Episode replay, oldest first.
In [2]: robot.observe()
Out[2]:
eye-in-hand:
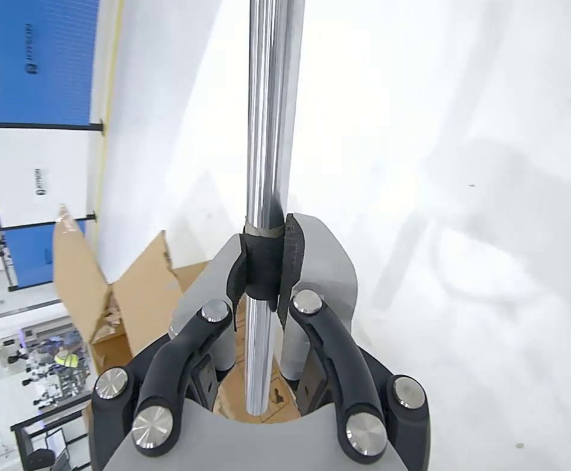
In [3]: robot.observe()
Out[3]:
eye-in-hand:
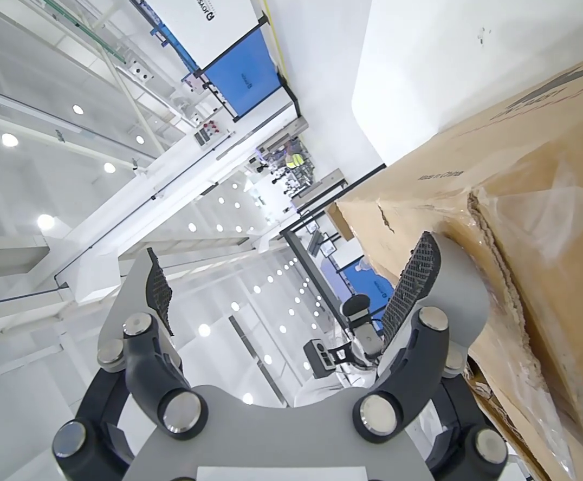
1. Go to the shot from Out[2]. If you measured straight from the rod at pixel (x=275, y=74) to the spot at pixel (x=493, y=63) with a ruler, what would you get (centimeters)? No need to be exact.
17
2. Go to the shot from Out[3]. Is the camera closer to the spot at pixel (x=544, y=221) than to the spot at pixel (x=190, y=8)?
yes
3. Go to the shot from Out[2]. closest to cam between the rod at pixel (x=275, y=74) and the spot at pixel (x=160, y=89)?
rod at pixel (x=275, y=74)
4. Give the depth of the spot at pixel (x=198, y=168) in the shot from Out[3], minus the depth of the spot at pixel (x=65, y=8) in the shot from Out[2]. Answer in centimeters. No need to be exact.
236
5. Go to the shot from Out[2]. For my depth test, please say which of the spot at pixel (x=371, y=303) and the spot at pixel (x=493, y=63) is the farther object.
spot at pixel (x=371, y=303)
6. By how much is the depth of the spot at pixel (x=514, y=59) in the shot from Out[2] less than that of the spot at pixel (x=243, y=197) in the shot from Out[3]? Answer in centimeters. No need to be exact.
648
